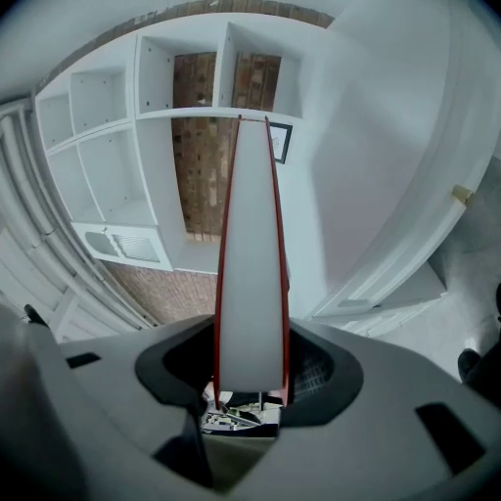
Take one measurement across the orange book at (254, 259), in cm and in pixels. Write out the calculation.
Actual span ≈ 4.6 cm
Edges: (219, 259), (285, 260)
Apparent span = √((285 − 219)² + (260 − 259)²) = 66 px
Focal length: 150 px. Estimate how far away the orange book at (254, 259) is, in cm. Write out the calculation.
Distance from the camera = focal length × actual span / apparent span = 150 × 4.6 / 66 = 10.5 cm
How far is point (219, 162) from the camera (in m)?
0.680
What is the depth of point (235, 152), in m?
0.130
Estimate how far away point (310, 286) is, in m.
0.278
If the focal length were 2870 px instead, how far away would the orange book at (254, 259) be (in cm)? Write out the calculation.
Distance from the camera = focal length × actual span / apparent span = 2870 × 4.6 / 66 = 200.0 cm
